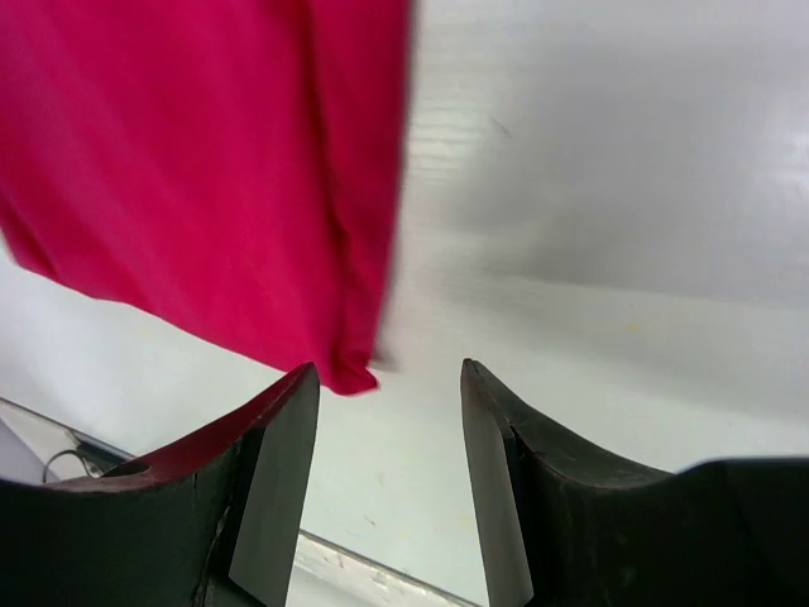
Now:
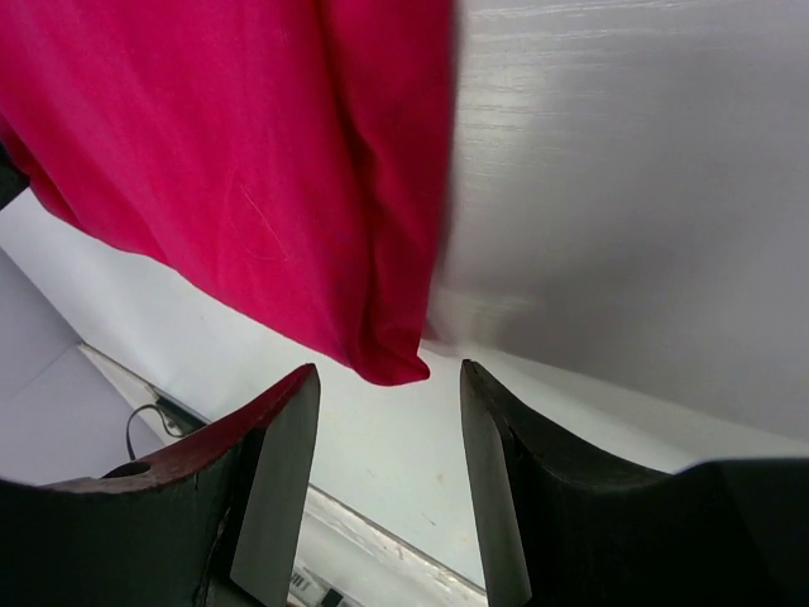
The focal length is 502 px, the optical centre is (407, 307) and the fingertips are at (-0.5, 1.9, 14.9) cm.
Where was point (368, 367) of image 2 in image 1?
[334, 380]
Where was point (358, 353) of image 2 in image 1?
[326, 370]
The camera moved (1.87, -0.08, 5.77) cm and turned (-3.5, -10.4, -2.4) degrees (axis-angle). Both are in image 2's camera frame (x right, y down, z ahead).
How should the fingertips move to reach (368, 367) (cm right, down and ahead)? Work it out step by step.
Same point in image 1: (334, 380)
Lens distortion: small
Without the rotation = (334, 380) rotated by (3.5, 10.4, 2.4) degrees = (424, 347)
Parallax in x = 424 - 368 = 56 px
Pixels from centre = 424 - 407 = 17 px
Depth = (focal length · move right - pixels from centre · move ahead) / parallax = (502 · 1.87 - 17 · 5.77) / 56 = (938.74 - 98.09) / 56 = 840.65 / 56 = 15.0 cm
Right of the camera = (x - centre x) · depth / focal length = (368 - 407) · 15.0 / 502 = -1.2 cm
Down from the camera = (y - centre y) · depth / focal length = (367 - 307) · 15.0 / 502 = 1.8 cm
Offset = (right, down, depth) - fingertips = (-1.2, 1.8, 15.0) - (-0.5, 1.9, 14.9) = (-0.7, -0.1, 0.1) cm
Would closing now pinch that exact spot? yes
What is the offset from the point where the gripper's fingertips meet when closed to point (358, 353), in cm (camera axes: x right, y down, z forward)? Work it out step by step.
Same point in image 1: (326, 370)
Lens distortion: small
Without the rotation = (326, 370) rotated by (3.5, 10.4, 2.4) degrees = (416, 337)
Parallax in x = 416 - 358 = 58 px
Pixels from centre = 416 - 407 = 9 px
Depth = (focal length · move right - pixels from centre · move ahead) / parallax = (502 · 1.87 - 9 · 5.77) / 58 = (938.74 - 51.93) / 58 = 886.81 / 58 = 15.3 cm
Right of the camera = (x - centre x) · depth / focal length = (358 - 407) · 15.3 / 502 = -1.5 cm
Down from the camera = (y - centre y) · depth / focal length = (353 - 307) · 15.3 / 502 = 1.4 cm
Offset = (right, down, depth) - fingertips = (-1.5, 1.4, 15.3) - (-0.5, 1.9, 14.9) = (-1.0, -0.5, 0.4) cm
Would closing now pinch that exact spot? maybe
